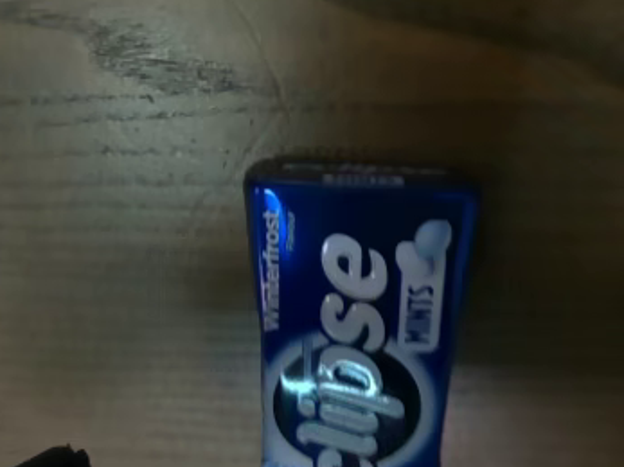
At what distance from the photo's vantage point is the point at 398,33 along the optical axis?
0.109 metres

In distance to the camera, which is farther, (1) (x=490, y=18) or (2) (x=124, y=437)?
(2) (x=124, y=437)

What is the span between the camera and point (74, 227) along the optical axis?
0.412ft

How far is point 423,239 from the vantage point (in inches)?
3.68

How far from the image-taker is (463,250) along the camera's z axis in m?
0.094

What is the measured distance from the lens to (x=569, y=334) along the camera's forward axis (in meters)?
0.120

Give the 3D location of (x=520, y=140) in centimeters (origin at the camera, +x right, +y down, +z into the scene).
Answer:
(4.0, -1.8, 11.1)

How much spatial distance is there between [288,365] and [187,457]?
0.053 meters

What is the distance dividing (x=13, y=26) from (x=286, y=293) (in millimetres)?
72

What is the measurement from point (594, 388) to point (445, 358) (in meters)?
0.048

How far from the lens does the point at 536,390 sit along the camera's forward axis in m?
0.124

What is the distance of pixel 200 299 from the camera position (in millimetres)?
127

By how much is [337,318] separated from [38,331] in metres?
0.073

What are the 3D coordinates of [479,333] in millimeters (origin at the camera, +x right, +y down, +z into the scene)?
(36, 21, 122)

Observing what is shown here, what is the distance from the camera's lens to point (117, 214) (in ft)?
0.407

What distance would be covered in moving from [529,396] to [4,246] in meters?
0.116

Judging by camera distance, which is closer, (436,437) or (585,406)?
(436,437)

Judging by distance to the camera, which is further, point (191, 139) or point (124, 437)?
point (124, 437)

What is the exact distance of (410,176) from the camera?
0.328 feet

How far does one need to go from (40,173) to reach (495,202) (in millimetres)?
90

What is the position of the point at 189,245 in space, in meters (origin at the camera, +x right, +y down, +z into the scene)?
(-0.025, 0.003, 0.124)
